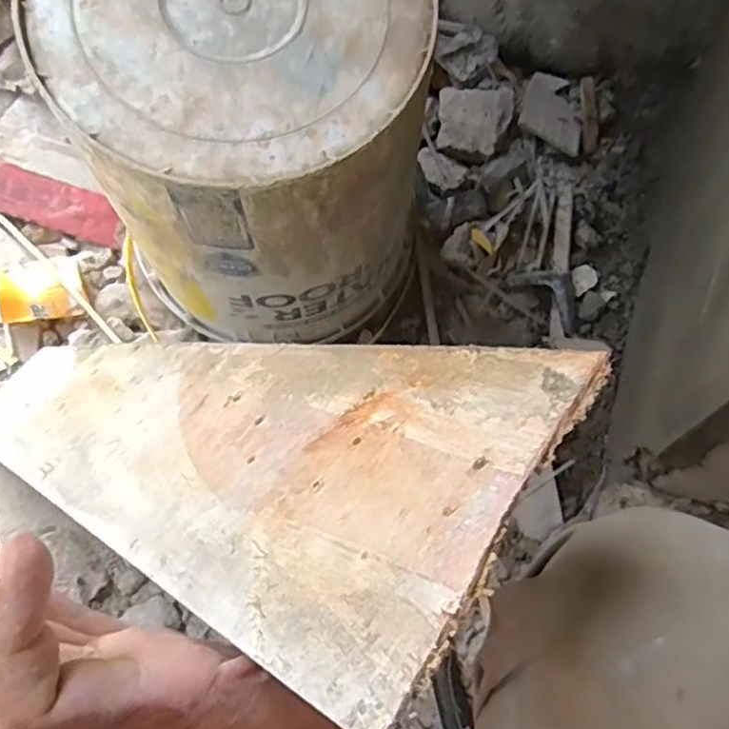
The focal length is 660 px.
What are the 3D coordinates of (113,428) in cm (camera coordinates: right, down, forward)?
(-14.3, 3.7, 38.3)

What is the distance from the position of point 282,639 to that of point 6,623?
0.07 m

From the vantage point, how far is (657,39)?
788 mm

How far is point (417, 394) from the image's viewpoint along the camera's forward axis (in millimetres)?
221

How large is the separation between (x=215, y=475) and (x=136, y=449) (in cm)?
9.3

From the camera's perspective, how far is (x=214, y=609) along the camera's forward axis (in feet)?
0.67

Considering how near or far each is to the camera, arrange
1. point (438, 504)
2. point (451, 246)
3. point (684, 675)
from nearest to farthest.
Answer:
point (438, 504), point (684, 675), point (451, 246)

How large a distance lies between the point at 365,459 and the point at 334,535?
28 millimetres

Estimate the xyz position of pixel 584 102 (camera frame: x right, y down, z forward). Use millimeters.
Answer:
(297, -352, 875)

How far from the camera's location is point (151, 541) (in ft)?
0.85

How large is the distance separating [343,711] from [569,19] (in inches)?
34.82

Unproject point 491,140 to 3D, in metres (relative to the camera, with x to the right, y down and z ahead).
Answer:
(0.158, -0.277, 0.811)

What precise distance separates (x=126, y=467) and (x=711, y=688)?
268mm

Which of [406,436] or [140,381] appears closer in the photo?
[406,436]

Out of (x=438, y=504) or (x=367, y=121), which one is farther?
(x=367, y=121)

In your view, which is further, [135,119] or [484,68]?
[484,68]

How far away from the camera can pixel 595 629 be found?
22.1 cm

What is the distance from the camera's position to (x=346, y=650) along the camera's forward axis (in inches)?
6.34

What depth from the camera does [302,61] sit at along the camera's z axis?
42.7 centimetres

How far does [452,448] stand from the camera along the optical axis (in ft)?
0.62

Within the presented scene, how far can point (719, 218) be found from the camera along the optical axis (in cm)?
53.3

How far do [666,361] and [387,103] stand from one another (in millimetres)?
333

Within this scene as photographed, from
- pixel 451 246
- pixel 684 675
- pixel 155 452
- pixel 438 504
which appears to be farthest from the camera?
pixel 451 246
